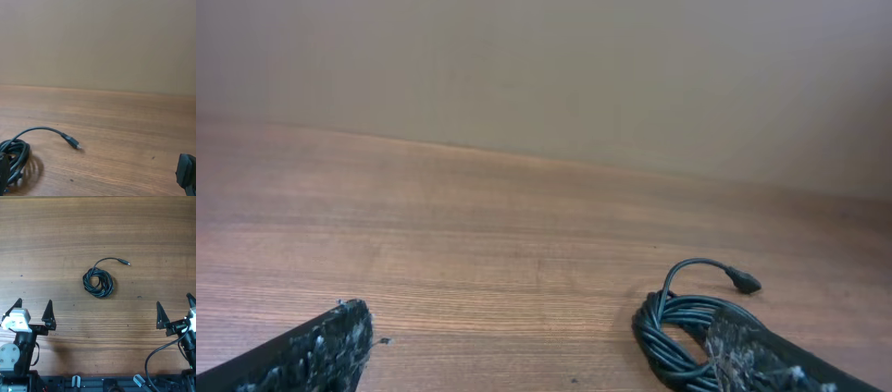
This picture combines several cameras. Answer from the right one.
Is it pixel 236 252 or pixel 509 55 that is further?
pixel 509 55

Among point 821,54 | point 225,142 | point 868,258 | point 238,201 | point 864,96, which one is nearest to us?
point 238,201

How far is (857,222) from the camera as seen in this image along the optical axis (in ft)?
2.158

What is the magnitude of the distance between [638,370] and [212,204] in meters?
0.455

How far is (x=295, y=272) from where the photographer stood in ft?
1.019

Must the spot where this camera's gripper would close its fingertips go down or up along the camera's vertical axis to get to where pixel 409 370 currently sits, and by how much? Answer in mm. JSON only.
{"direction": "down", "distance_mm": 93}

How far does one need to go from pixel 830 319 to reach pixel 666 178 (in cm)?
33.6

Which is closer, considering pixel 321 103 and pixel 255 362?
pixel 255 362

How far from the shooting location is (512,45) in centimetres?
53.9

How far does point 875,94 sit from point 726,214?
1.277ft

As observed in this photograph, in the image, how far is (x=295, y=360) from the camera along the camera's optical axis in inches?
2.63

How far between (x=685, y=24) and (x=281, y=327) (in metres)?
0.628

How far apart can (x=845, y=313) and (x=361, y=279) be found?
534 mm

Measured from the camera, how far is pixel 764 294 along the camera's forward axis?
41.3 cm

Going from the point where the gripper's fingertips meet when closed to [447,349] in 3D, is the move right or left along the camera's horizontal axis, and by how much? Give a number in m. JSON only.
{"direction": "left", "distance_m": 0.076}

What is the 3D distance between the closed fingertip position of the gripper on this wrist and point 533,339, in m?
0.222

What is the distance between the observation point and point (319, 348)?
7.4 cm

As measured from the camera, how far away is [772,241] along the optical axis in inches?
20.74

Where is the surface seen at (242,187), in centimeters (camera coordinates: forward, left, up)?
(39.9, 34.5, 1.1)

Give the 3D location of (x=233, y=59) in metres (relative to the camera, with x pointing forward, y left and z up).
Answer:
(0.505, 0.450, 0.199)

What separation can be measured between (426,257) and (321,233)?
112 millimetres

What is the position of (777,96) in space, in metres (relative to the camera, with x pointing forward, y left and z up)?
(0.630, -0.419, 0.181)

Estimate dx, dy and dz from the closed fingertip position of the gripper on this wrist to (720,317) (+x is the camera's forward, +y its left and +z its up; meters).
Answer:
(-0.004, -0.047, 0.002)

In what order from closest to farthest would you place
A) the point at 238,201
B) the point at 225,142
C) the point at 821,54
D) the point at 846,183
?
the point at 238,201, the point at 225,142, the point at 821,54, the point at 846,183

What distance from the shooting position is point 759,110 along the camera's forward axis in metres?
0.640

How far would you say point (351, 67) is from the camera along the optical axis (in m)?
0.528

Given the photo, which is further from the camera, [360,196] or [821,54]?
[821,54]
